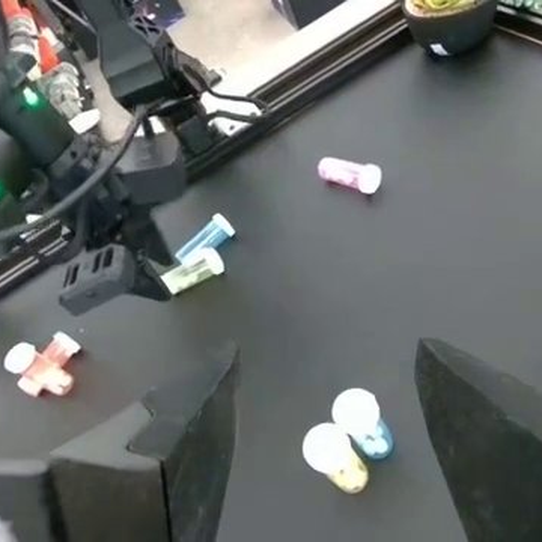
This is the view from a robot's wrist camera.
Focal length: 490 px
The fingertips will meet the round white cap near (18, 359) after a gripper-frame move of 24.5 cm to the left, 16.7 cm down and 28.2 cm forward.
